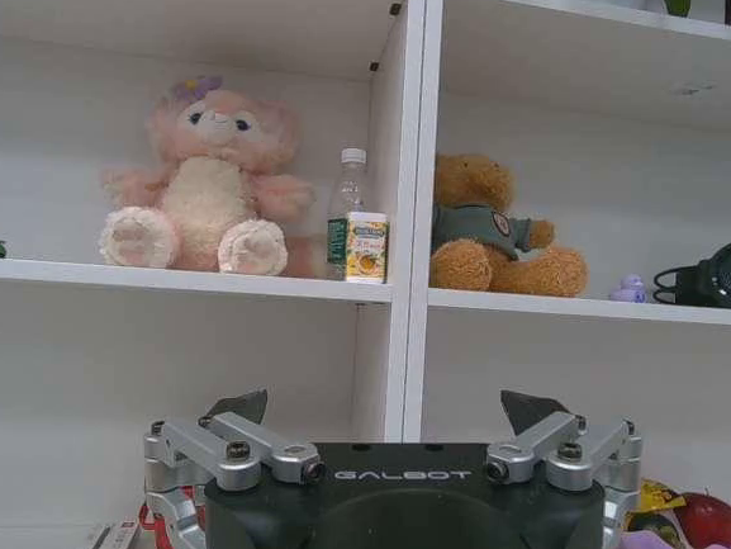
How far does the spot at pixel (326, 349) sit from the spot at pixel (497, 332)?
[a] 51.5 cm
[b] 189.3 cm
[c] 26.9 cm
[d] 98.7 cm
Answer:
[c]
Could you estimate how far the spot at pixel (108, 388) is from the camera?
[a] 67.9 cm
[b] 148.3 cm
Answer:
[a]
How far away does the spot at pixel (432, 110) sit from the point where this was shot?
[a] 53.4 cm
[b] 27.4 cm
[c] 14.0 cm
[d] 7.2 cm
Answer:
[a]
